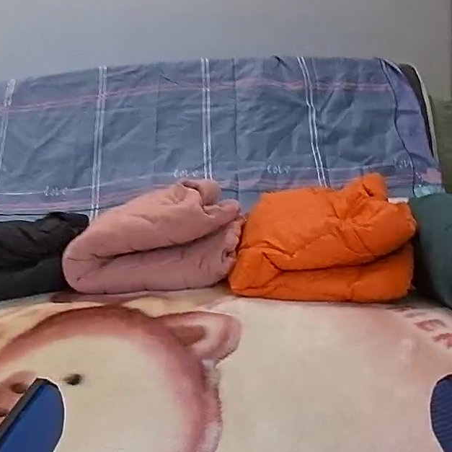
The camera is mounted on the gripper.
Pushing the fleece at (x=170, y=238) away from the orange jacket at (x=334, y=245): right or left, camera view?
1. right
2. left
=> 2
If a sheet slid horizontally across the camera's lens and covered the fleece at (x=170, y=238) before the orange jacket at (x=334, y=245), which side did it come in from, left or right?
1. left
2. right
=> 1
